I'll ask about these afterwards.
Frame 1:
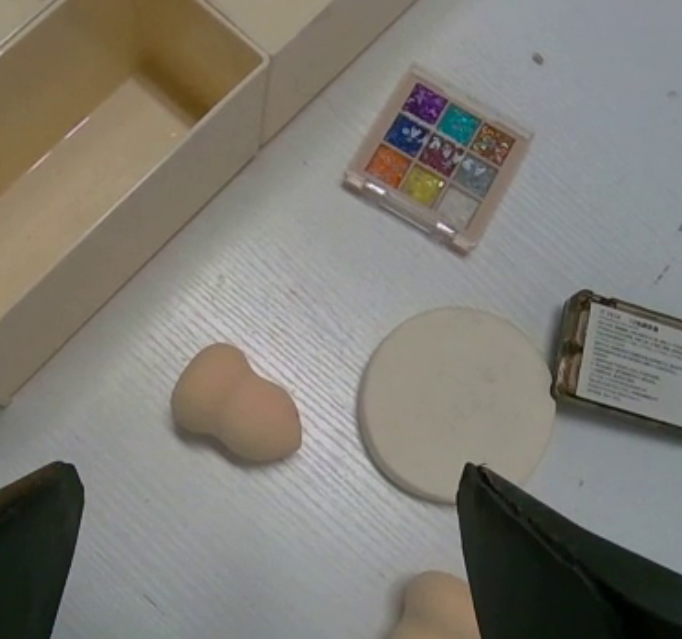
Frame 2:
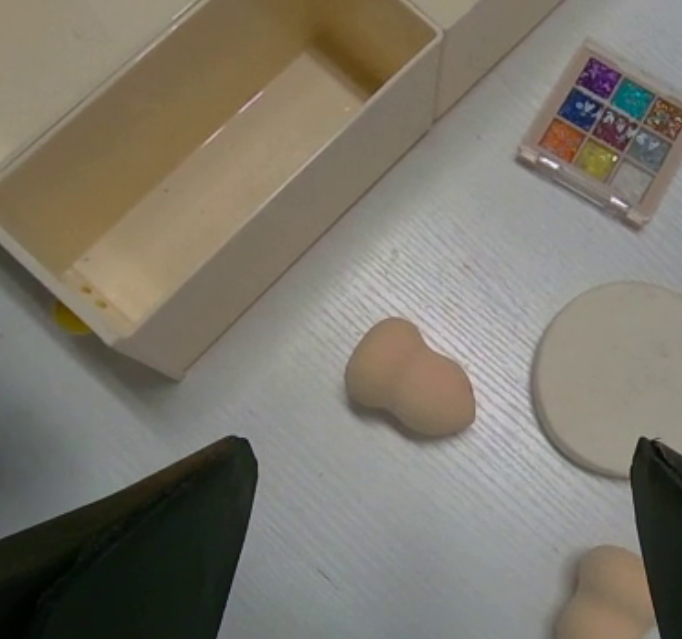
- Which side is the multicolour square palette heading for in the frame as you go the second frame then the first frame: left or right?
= left
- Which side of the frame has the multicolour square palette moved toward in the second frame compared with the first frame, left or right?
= right
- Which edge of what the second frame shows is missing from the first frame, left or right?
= left
